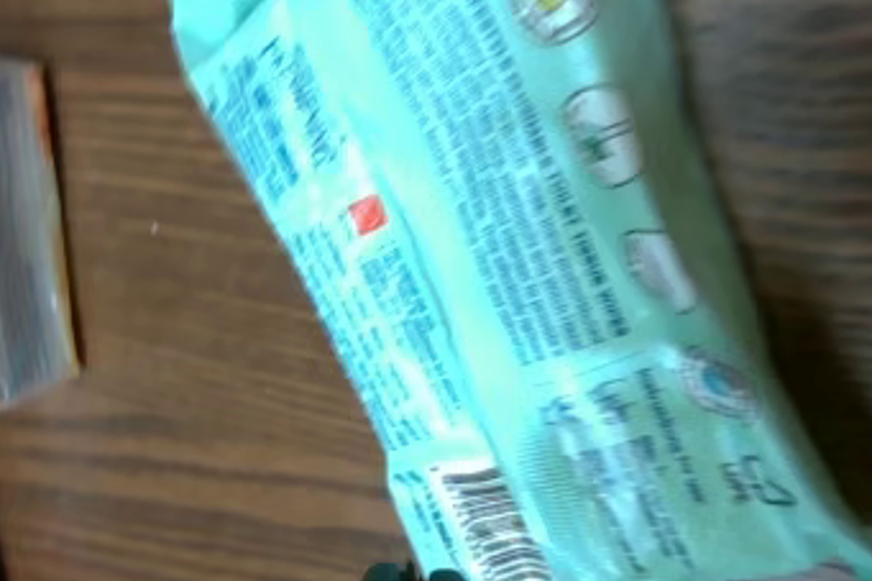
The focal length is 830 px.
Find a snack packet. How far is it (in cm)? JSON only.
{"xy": [433, 72], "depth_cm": 11.3}
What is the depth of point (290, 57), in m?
0.125
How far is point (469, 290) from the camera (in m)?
0.121
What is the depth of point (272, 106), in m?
0.129
